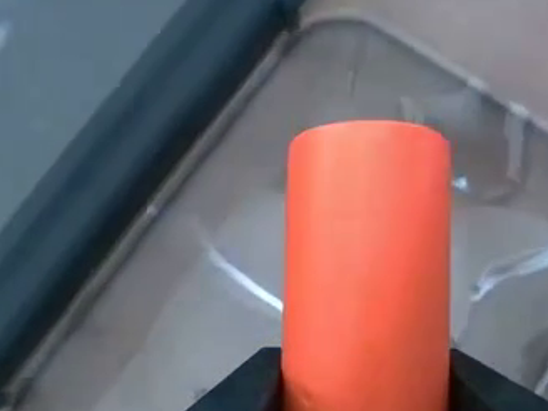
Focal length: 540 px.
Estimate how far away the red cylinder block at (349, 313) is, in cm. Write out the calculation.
True size ~ 2.8 cm
Endpoints: (283, 312), (449, 315)
Size in the image = sqrt((449 - 283)**2 + (315 - 312)**2) = 166 px
Distance from the camera = focal length * true size / size in the image = 540 * 2.8 / 166 = 9.1 cm
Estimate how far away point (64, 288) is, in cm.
15.6
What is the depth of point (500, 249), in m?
0.158
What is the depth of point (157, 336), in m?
0.162
